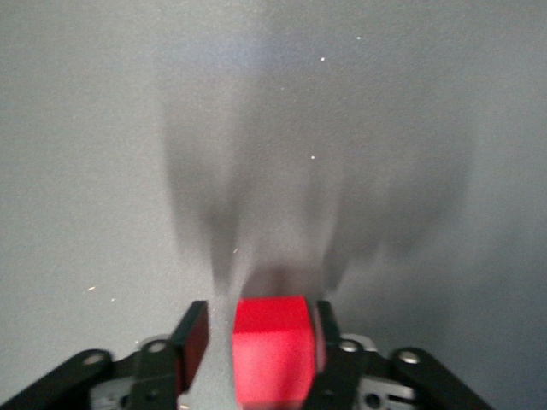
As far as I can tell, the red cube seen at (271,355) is 139mm from the camera.
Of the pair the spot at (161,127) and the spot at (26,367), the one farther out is the spot at (26,367).
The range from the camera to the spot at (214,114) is 149mm.
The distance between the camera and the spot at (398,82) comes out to 145mm.
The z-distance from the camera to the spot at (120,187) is 158mm.
